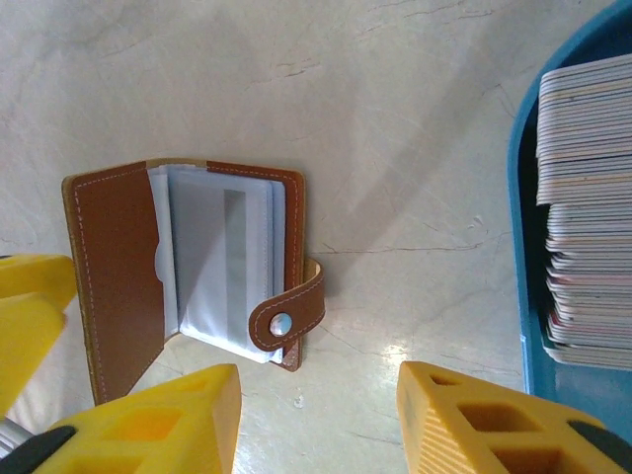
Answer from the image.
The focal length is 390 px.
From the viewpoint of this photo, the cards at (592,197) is 8.1 centimetres away.
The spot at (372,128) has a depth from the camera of 15.7 centimetres.
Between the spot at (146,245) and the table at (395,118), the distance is 12.7 centimetres.
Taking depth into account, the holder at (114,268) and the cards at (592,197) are 16.9 centimetres apart.
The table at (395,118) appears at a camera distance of 15.2 centimetres.
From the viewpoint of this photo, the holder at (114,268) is 16.7 centimetres away.
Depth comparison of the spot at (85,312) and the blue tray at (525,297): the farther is the spot at (85,312).
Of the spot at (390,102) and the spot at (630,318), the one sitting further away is the spot at (390,102).
